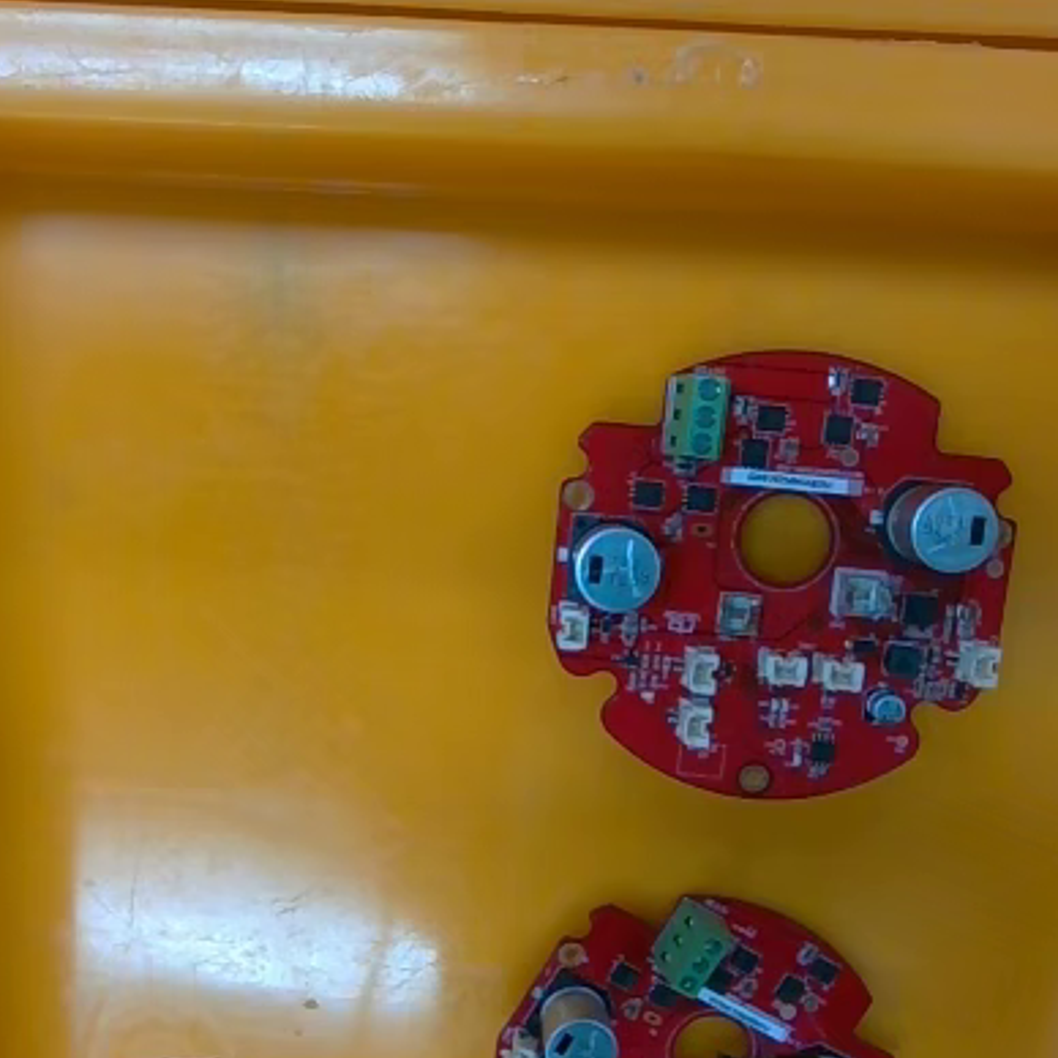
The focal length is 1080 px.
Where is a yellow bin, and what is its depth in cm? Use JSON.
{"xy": [235, 276], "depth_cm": 21.4}
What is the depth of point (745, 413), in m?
0.21
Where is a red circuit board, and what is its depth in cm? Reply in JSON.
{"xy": [944, 642], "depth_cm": 21.7}
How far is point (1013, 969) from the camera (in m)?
0.25
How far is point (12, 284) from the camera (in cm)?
21.7
